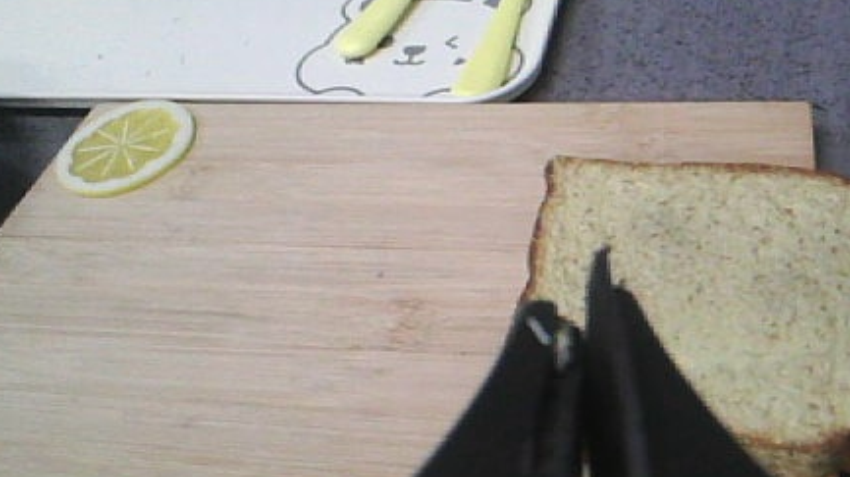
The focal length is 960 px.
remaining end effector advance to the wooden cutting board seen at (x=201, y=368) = 18.3 cm
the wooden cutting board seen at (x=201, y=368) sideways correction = 12.9 cm left
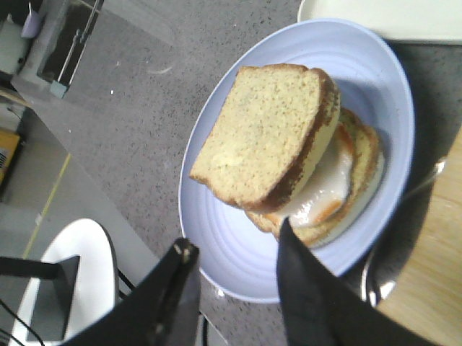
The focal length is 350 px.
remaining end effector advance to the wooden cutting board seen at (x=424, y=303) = 5.3 cm
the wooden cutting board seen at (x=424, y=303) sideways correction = 9.9 cm right
